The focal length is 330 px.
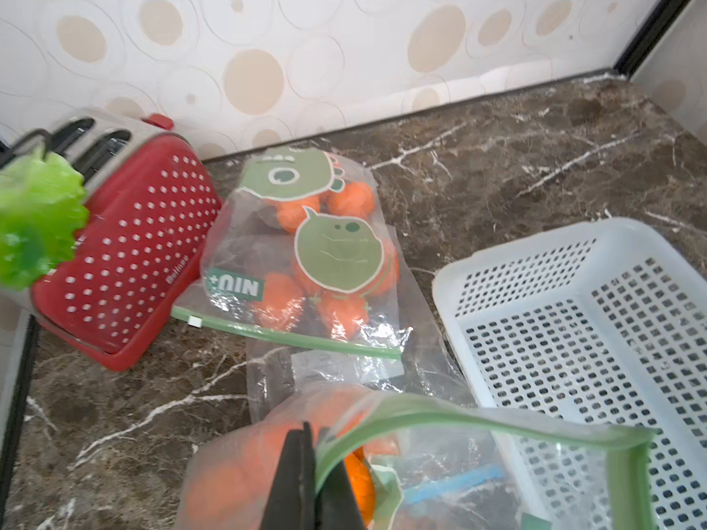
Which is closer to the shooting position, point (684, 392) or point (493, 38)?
point (684, 392)

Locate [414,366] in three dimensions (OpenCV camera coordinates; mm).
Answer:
(74, 120, 434)

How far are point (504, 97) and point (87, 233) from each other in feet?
2.426

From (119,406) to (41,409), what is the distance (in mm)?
107

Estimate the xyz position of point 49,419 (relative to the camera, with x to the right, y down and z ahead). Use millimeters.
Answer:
(-389, 186, 368)

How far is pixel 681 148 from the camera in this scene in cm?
63.2

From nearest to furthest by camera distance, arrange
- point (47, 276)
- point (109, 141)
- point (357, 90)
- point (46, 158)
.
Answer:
1. point (47, 276)
2. point (46, 158)
3. point (109, 141)
4. point (357, 90)

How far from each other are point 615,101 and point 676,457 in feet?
1.912

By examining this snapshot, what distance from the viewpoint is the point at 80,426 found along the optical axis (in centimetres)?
36.7

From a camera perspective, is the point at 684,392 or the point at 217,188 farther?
the point at 217,188

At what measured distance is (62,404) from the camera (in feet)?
1.235

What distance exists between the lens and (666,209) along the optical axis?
569mm

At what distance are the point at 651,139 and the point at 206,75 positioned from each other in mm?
768

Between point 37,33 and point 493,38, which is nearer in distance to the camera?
point 37,33

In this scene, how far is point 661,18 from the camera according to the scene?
0.687 meters

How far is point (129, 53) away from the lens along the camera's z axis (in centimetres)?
44.0

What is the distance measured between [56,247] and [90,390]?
22.9cm

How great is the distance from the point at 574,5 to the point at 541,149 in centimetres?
25.5

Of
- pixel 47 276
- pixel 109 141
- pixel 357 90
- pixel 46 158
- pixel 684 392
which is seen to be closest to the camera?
pixel 47 276

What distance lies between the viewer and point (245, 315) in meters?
0.357

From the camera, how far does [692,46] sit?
0.681m

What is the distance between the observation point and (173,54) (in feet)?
1.526

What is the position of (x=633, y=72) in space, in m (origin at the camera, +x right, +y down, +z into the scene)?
(0.572, -0.377, 0.764)
